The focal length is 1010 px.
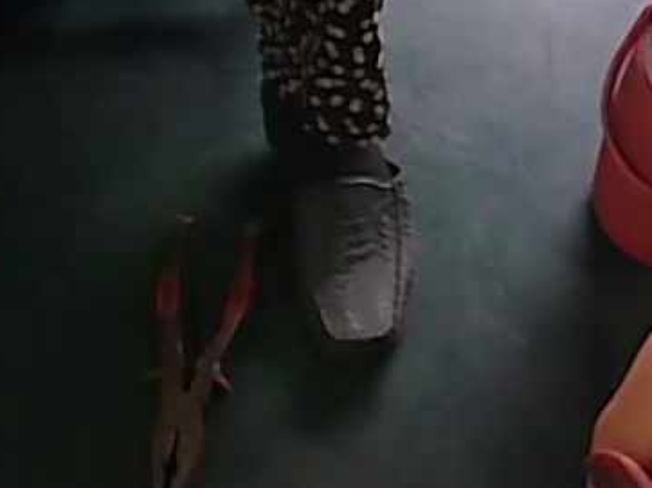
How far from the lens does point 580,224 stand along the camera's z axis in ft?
2.39

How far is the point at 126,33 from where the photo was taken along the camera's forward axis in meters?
0.85

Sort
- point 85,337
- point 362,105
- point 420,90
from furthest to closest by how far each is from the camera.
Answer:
point 420,90
point 85,337
point 362,105

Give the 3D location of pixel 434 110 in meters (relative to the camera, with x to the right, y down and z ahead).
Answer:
(0.087, -0.106, 0.801)

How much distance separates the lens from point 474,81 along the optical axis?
0.82 metres

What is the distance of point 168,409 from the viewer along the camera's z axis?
658 millimetres

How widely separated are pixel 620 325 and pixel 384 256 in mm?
164

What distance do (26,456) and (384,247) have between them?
0.26 meters

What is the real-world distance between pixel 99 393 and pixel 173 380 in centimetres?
4.7

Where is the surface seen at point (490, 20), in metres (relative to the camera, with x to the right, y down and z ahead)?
(0.143, -0.193, 0.862)

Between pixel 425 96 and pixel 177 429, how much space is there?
330mm

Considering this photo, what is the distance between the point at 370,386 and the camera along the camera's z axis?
26.29 inches

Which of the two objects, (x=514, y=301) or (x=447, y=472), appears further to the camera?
(x=514, y=301)

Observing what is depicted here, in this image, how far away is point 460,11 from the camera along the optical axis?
34.04 inches

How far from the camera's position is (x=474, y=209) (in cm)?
75.3

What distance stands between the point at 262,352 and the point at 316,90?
0.18 metres

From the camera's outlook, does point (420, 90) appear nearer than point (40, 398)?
No

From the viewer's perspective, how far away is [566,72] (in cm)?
83.5

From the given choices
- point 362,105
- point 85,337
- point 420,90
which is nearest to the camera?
point 362,105

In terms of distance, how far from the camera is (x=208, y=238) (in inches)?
28.60

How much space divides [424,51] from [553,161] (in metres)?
0.14

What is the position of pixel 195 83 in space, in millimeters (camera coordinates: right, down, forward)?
(-106, -129, 813)
